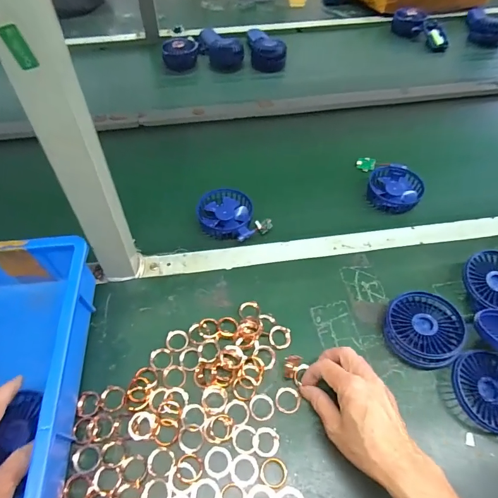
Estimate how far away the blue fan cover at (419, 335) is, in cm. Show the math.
Edge pixels: (382, 330), (465, 330)
Actual size ~ 10.3 cm
Apparent size = 465 - 382 = 83 px
Focal length ~ 360 px
Distance from the camera = focal length * actual size / apparent size = 360 * 10.3 / 83 = 44.7 cm
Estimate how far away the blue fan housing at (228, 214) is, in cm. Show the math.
Edge pixels: (195, 213), (253, 213)
Actual size ~ 9.4 cm
Apparent size = 253 - 195 = 58 px
Distance from the camera = focal length * actual size / apparent size = 360 * 9.4 / 58 = 58.3 cm
